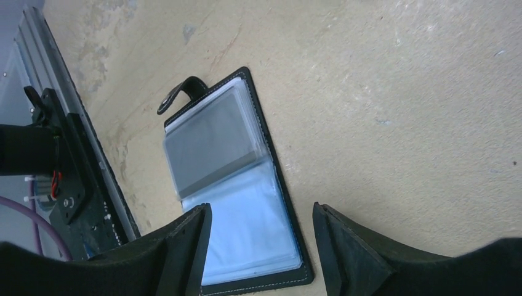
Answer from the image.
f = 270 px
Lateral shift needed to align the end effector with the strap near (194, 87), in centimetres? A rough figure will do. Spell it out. six centimetres to the left
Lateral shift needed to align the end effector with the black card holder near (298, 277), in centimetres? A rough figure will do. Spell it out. two centimetres to the right
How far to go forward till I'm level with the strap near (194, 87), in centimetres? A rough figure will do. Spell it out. eleven centimetres
